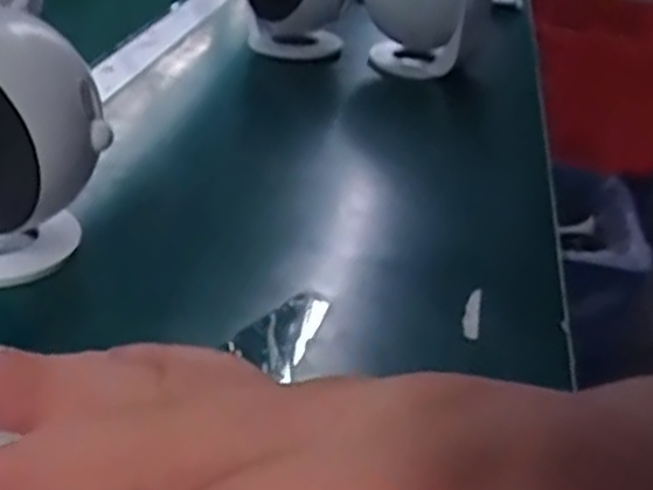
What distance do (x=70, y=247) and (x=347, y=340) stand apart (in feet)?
0.532

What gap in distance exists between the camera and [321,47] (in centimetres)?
81.0

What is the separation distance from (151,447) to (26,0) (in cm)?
59.2

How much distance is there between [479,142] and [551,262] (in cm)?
19.8

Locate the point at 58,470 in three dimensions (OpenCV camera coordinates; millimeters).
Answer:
(-38, 32, 116)

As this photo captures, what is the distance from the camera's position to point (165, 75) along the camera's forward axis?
69.7 cm

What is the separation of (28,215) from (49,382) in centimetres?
30.5

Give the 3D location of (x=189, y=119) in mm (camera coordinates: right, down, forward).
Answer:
(-112, -102, 684)

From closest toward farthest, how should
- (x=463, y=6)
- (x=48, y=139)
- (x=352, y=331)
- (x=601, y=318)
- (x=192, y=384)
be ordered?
(x=192, y=384) < (x=48, y=139) < (x=352, y=331) < (x=463, y=6) < (x=601, y=318)

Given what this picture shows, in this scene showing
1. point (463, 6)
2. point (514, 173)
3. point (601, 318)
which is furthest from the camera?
point (601, 318)

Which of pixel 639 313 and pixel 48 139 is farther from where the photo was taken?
pixel 639 313

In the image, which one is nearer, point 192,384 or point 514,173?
point 192,384

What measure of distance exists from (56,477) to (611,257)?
57.47 inches

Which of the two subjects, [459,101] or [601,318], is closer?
[459,101]

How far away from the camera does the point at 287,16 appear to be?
767 mm

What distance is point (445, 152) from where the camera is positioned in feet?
2.259

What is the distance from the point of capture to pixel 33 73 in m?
0.388

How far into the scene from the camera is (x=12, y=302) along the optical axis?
0.437 m

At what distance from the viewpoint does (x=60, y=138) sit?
395mm

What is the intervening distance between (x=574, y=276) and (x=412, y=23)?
2.778 feet

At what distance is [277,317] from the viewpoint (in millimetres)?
431

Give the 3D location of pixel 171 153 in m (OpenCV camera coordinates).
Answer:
(-0.123, -0.072, 0.659)

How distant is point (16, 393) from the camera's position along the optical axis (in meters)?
0.129
